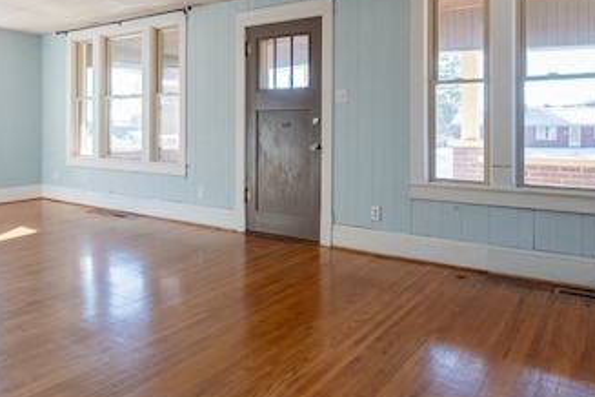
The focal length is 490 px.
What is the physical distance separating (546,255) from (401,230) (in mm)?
1117

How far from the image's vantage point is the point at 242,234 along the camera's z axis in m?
5.23

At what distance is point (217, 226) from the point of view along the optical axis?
5484mm

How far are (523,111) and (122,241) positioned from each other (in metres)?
3.79

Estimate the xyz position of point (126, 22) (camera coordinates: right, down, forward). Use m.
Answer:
(-2.22, -2.28, 5.96)

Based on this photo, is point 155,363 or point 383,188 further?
point 383,188

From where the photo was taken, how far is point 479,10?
151 inches

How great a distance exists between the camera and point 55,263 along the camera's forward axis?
4086 millimetres

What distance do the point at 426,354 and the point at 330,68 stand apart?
9.04ft

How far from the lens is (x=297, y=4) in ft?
15.0

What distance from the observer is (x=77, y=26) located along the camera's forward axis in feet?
20.8

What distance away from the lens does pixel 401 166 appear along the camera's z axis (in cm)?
425

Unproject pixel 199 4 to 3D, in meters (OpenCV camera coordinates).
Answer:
(-1.12, -2.20, 5.20)

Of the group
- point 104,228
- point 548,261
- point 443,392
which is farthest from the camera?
point 104,228

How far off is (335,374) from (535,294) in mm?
1831

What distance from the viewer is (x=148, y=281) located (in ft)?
12.0

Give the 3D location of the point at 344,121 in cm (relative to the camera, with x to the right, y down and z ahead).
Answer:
(43, -74, 449)

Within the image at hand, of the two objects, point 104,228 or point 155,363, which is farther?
point 104,228

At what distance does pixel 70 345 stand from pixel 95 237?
2.51 metres

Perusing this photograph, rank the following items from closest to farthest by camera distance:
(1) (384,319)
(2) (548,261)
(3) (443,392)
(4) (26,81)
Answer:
1. (3) (443,392)
2. (1) (384,319)
3. (2) (548,261)
4. (4) (26,81)

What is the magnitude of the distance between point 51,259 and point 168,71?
8.89ft

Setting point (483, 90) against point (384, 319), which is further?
point (483, 90)

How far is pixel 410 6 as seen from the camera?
3.98 m
